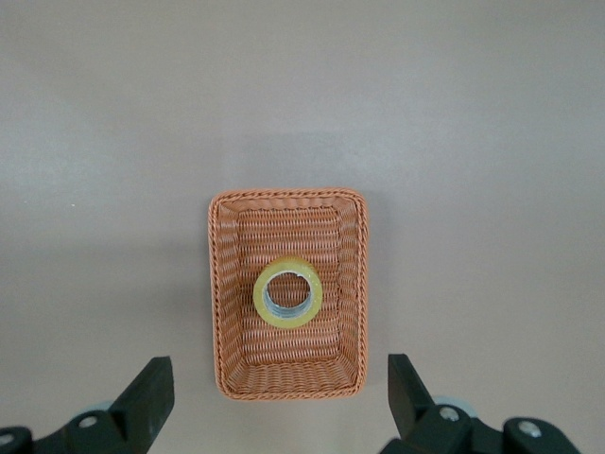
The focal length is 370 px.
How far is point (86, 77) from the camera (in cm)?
58.1
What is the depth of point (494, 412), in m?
0.662
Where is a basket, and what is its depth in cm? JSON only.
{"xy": [316, 359], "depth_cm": 65.4}
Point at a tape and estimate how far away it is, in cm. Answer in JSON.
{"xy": [278, 316], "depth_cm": 60.3}
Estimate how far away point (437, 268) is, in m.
0.629
